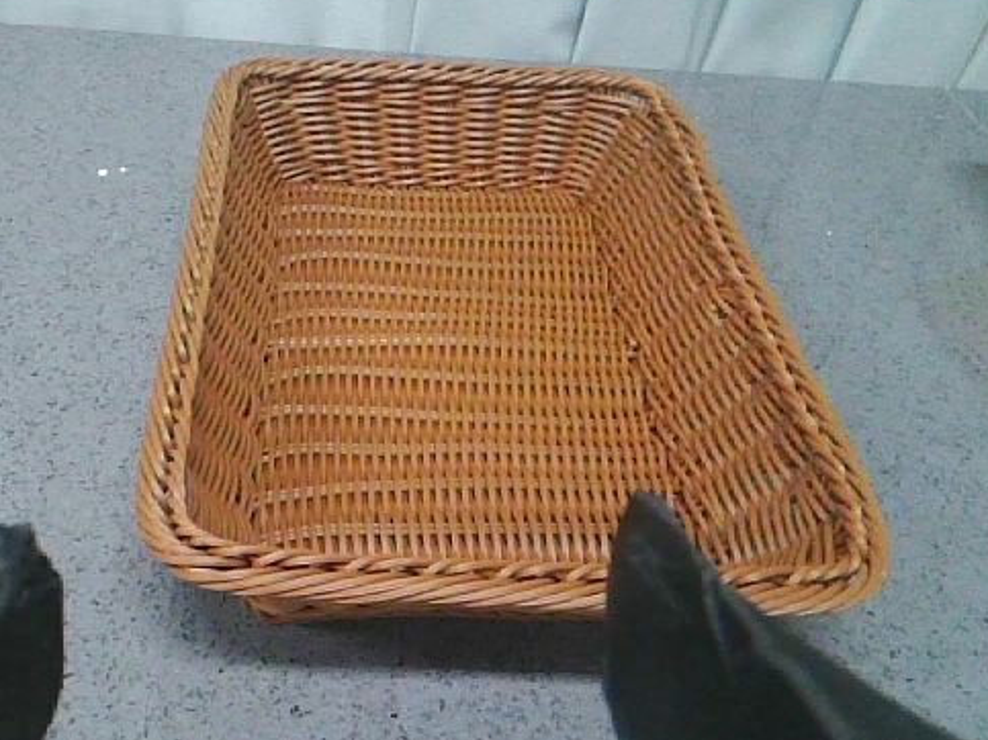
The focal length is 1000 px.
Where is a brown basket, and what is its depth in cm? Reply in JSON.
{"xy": [473, 309], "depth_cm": 47.5}
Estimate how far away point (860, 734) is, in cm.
7.5
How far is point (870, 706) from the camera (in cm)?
7.8
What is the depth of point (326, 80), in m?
0.531
